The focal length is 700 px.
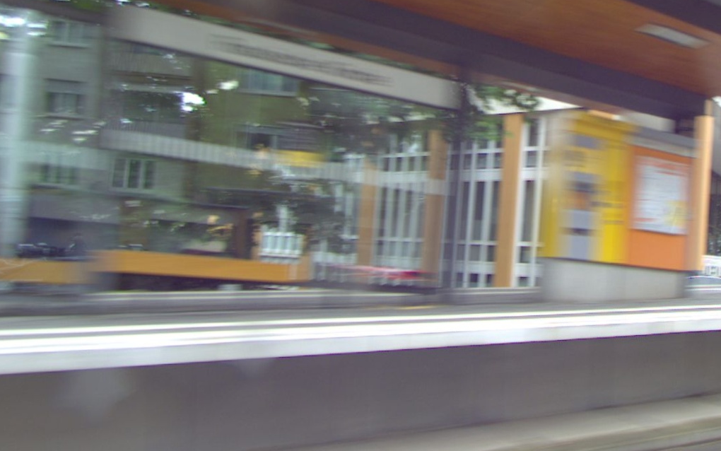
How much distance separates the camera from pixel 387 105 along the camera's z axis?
50.2 feet

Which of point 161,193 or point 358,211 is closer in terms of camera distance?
point 161,193

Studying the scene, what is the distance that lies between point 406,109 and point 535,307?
13.2 metres

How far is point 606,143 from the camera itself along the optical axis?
25.2 ft

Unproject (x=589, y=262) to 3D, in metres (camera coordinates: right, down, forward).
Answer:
(2.60, 0.41, 7.65)

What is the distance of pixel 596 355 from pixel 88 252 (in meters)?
4.27

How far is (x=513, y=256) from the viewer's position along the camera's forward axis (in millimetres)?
24628

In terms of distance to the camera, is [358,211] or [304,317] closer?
[304,317]

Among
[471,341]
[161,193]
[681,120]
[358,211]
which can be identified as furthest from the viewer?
[358,211]

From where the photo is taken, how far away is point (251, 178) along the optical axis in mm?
21117

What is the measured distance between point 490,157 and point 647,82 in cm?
1807

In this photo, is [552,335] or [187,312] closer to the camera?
[187,312]

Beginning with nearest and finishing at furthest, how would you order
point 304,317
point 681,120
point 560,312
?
point 304,317 → point 560,312 → point 681,120

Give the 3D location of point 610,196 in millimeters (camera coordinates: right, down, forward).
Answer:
(2868, -328, 7708)

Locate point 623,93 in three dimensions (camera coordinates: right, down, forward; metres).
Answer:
(3.30, -1.60, 8.42)

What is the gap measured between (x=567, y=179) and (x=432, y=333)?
3233 millimetres

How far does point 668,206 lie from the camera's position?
7983mm

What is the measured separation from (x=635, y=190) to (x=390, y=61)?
3187mm

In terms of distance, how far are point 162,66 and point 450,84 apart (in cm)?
1058

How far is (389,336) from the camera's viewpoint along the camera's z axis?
16.7ft

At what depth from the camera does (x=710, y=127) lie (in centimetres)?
2432

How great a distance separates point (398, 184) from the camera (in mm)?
29065

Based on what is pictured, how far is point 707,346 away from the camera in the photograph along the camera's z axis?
6.52 metres
